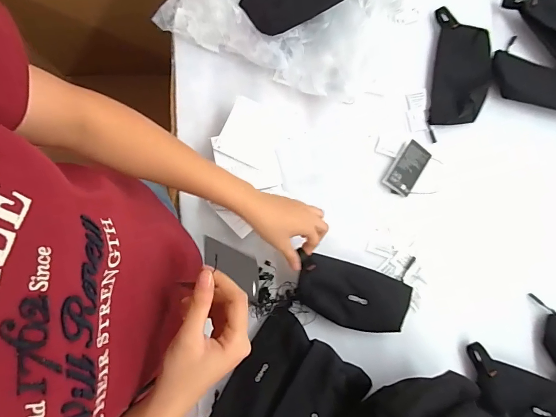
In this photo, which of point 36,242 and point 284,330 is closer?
point 36,242

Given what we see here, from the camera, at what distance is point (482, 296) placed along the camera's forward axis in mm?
604

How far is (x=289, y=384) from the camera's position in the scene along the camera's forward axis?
487 millimetres

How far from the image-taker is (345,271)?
21.99 inches

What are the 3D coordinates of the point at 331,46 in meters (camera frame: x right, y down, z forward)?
(0.093, -0.285, 0.639)

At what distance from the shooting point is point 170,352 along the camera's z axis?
11.86 inches

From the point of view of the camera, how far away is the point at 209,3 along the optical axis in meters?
0.641

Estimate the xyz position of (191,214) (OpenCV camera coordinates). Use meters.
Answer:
(-0.146, 0.011, 0.601)

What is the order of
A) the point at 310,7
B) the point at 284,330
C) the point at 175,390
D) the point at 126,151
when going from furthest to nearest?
1. the point at 310,7
2. the point at 284,330
3. the point at 126,151
4. the point at 175,390

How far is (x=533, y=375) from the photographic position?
0.572 m

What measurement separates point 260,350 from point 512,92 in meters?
0.618

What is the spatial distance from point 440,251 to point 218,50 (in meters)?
0.528

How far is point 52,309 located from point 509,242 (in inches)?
26.66

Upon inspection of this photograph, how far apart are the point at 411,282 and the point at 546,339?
227 millimetres

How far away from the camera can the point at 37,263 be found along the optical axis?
0.204 metres

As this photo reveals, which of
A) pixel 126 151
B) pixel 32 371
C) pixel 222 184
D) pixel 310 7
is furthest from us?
pixel 310 7

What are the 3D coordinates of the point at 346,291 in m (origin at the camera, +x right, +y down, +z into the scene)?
(0.105, 0.128, 0.560)

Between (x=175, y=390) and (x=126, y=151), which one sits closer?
(x=175, y=390)

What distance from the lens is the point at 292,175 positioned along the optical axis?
2.055ft

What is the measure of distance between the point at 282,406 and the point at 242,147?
0.383m

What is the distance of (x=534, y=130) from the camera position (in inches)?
26.29

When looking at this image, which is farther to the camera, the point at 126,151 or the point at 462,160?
the point at 462,160

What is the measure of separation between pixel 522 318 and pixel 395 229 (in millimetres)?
248
